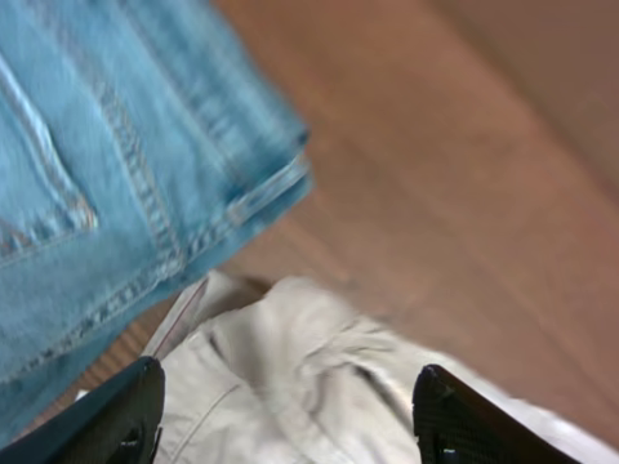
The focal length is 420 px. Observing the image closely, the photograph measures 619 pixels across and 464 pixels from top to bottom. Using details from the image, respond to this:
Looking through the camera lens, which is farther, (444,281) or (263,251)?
(444,281)

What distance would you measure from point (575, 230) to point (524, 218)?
0.184 ft

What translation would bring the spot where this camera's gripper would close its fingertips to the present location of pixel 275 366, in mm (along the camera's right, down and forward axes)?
(-17, 50, 164)

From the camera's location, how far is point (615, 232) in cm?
39.3

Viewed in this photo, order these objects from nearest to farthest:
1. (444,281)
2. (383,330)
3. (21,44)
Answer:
(21,44)
(383,330)
(444,281)

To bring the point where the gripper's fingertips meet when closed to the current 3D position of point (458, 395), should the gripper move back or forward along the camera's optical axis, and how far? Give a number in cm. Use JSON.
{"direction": "back", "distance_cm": 1.8}

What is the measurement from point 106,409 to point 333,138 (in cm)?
27.9

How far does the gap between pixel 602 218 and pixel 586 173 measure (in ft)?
0.147

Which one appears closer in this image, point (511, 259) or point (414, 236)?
point (414, 236)

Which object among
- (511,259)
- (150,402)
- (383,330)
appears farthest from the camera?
(511,259)

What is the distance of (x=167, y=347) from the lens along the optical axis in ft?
0.794

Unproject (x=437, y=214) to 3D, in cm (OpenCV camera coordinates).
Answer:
(10.1, -1.4, 33.4)

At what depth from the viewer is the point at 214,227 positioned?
0.738 feet

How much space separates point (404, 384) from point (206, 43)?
0.246 m

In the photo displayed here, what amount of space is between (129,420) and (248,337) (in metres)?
0.185

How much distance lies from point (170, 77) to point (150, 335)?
0.147m

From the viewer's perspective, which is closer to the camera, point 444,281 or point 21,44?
point 21,44

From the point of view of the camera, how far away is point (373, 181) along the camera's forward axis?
1.060 feet

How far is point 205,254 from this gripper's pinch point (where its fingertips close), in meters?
0.144

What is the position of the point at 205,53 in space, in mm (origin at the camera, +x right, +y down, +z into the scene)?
(-58, -100, 232)

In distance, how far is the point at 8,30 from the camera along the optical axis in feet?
0.711

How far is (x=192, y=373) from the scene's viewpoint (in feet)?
0.794

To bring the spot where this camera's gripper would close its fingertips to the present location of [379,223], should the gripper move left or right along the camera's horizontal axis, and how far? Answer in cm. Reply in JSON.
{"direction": "right", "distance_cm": 5.7}

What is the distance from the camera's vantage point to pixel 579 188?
1.296 feet

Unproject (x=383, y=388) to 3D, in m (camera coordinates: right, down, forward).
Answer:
(0.048, 0.103, 0.276)

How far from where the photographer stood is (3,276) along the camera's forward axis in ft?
0.608

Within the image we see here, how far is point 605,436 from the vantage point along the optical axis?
0.324 metres
